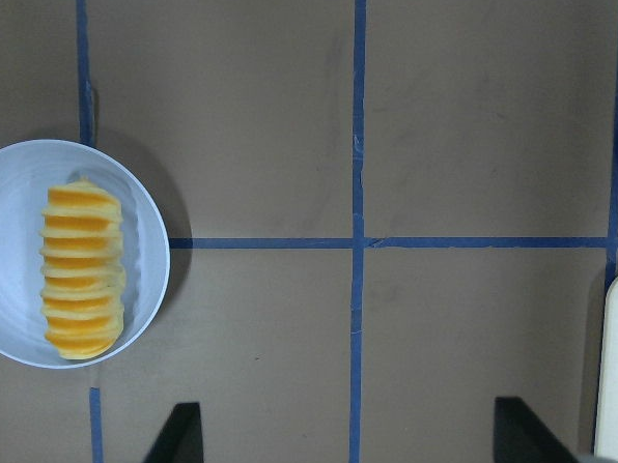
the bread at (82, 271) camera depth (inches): 15.6
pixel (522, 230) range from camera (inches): 17.6
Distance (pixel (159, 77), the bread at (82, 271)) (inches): 7.1
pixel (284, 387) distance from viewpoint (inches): 18.0
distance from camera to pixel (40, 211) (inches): 17.2
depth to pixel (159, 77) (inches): 16.9
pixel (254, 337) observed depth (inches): 17.8
